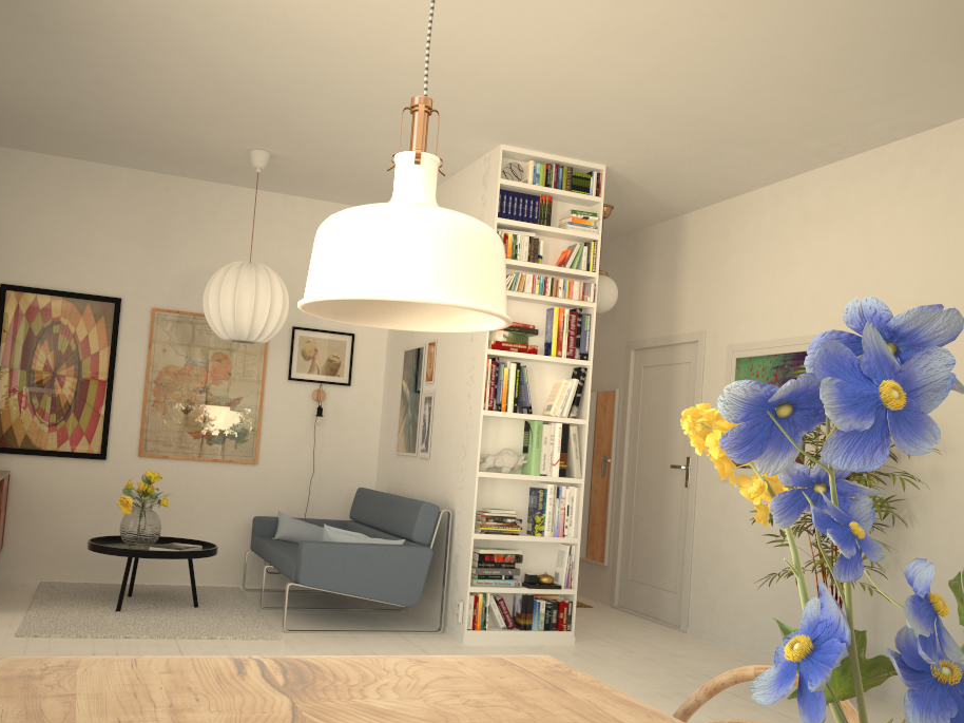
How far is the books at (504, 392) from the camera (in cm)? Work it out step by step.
Edge pixels: (508, 368), (503, 411)
Real span ≈ 26.2 cm
Span in pixels = sqrt((508 - 503)^2 + (411 - 368)^2) = 43 px
Focal length ≈ 940 px
Depth = focal length * real span / span in pixels = 940 * 26.2 / 43 = 572.7 cm
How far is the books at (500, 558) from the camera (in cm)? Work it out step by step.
Edge pixels: (472, 557), (522, 560)
Real span ≈ 29.6 cm
Span in pixels = sqrt((522 - 472)^2 + (560 - 557)^2) = 50 px
Depth = focal length * real span / span in pixels = 940 * 29.6 / 50 = 556.5 cm
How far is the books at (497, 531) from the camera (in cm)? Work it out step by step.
Edge pixels: (475, 531), (519, 531)
Real span ≈ 25.8 cm
Span in pixels = 519 - 475 = 44 px
Depth = focal length * real span / span in pixels = 940 * 25.8 / 44 = 551.2 cm
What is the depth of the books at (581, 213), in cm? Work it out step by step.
Edge pixels: (569, 212), (597, 215)
Real span ≈ 17.2 cm
Span in pixels = sqrt((597 - 569)^2 + (215 - 212)^2) = 28 px
Depth = focal length * real span / span in pixels = 940 * 17.2 / 28 = 577.4 cm
